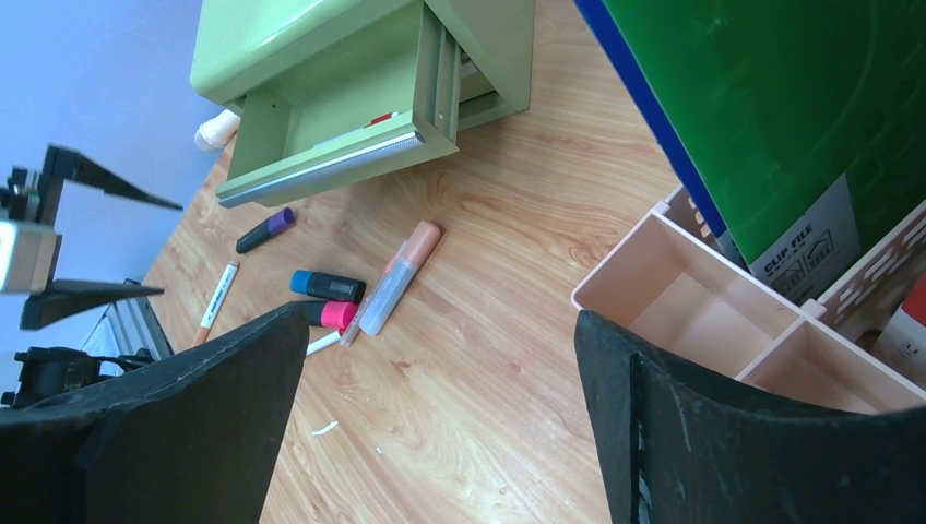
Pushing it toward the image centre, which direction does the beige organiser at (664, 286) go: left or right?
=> left
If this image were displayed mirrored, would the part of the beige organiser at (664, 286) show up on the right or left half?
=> left
